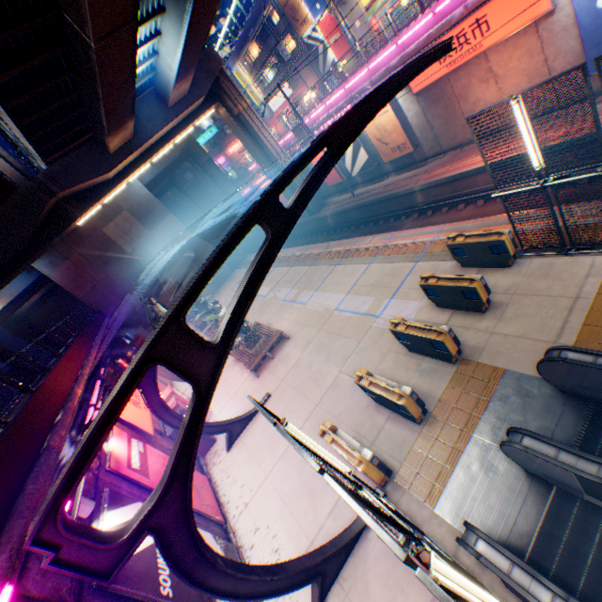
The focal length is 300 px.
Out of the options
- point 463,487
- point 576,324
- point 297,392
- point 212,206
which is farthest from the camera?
point 212,206

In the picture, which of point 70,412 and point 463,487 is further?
point 70,412

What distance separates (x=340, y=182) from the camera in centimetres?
2759

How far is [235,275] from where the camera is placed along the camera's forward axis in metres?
34.2

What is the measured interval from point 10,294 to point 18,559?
34.3 meters

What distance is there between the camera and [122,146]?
2111cm

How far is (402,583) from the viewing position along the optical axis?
20.4 feet

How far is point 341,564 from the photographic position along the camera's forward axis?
713cm

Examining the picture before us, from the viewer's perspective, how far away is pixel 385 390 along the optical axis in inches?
324

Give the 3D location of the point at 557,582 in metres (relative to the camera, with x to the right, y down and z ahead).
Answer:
(4.21, 4.63, 4.95)

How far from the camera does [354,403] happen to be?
1031 cm

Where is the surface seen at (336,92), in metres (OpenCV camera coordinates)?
(2.47, -14.60, 21.09)

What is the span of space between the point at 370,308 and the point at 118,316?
13558 mm

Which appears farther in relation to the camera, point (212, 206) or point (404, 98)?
point (212, 206)

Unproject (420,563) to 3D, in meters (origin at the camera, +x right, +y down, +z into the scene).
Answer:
(0.94, 2.06, 2.36)

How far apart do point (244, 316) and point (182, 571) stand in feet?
15.0

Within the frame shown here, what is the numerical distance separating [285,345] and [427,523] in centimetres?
1035

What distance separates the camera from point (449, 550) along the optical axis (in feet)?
20.0

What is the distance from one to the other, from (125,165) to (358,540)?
25.5 m

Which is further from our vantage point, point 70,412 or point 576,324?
point 70,412

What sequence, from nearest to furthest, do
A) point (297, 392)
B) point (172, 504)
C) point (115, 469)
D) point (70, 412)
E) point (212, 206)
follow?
1. point (172, 504)
2. point (115, 469)
3. point (70, 412)
4. point (297, 392)
5. point (212, 206)

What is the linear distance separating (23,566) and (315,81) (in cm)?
4529

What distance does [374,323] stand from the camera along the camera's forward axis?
12492mm
